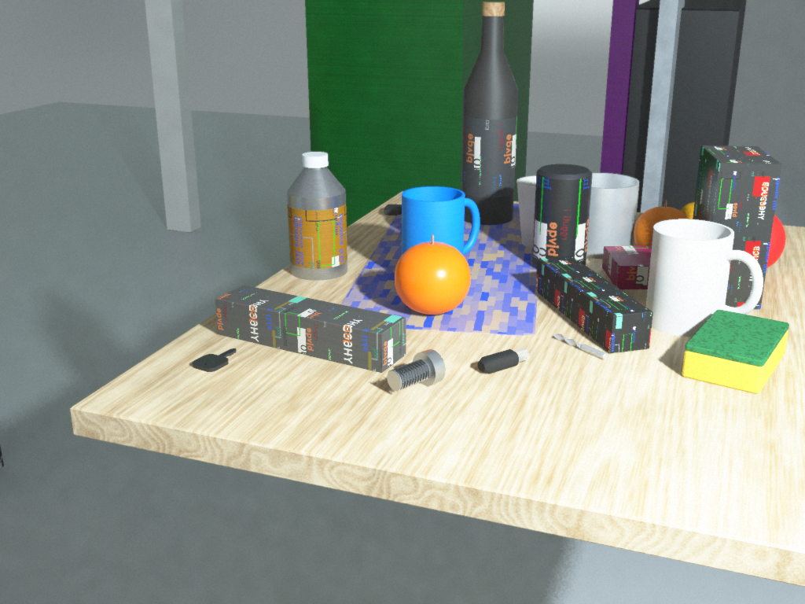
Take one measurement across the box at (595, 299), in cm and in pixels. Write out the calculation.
Actual size ≈ 5.7 cm
Edges: (577, 326), (608, 282)
Apparent size = √((608 − 577)² + (326 − 282)²) = 54 px
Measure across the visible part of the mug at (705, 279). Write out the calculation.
Actual size ≈ 10.9 cm
Edges: (649, 274), (763, 285)
Apparent size = √((763 − 649)² + (285 − 274)²) = 115 px
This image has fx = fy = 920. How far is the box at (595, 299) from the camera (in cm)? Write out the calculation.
Distance = focal length × actual size / apparent size = 920 × 5.7 / 54 = 97.1 cm
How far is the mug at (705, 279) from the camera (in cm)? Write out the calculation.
Distance = focal length × actual size / apparent size = 920 × 10.9 / 115 = 87.2 cm
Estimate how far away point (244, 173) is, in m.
4.619
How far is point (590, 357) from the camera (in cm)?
88.6
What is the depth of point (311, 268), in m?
1.091
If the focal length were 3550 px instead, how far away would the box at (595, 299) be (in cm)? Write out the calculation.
Distance = focal length × actual size / apparent size = 3550 × 5.7 / 54 = 374.7 cm
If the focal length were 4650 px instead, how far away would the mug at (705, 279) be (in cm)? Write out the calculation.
Distance = focal length × actual size / apparent size = 4650 × 10.9 / 115 = 440.7 cm
